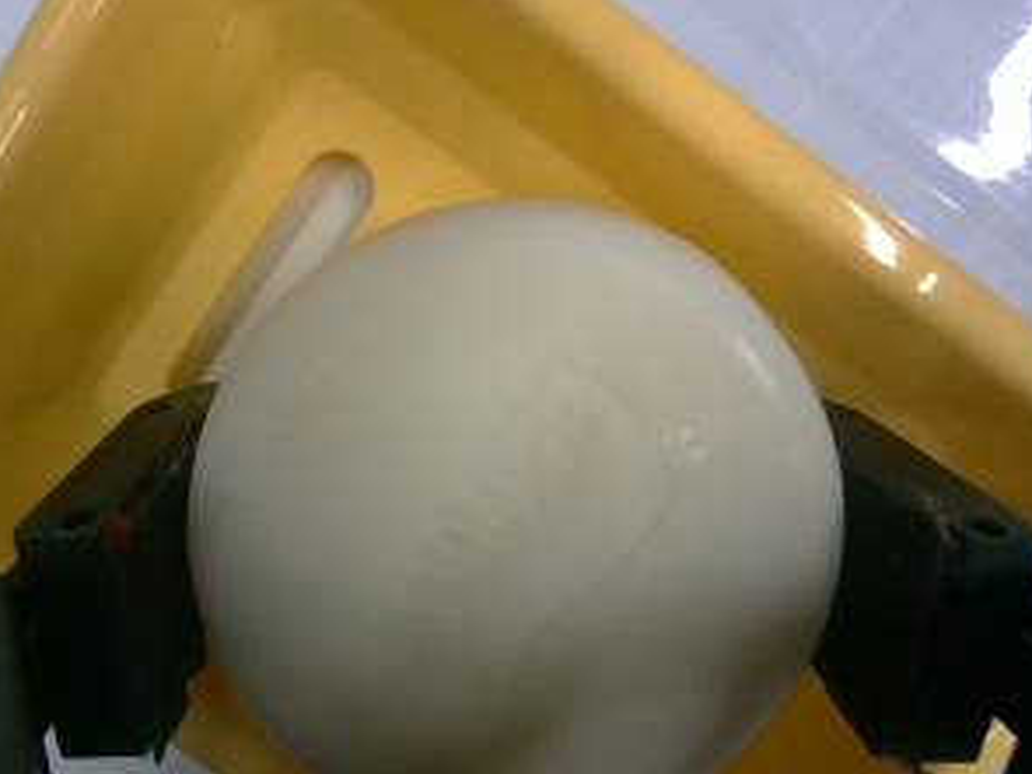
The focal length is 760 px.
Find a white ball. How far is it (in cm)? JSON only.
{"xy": [516, 520], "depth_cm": 6.8}
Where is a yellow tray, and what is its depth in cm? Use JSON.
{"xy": [169, 103], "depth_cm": 9.6}
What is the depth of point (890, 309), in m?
0.08
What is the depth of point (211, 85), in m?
0.10
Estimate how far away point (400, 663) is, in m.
0.07
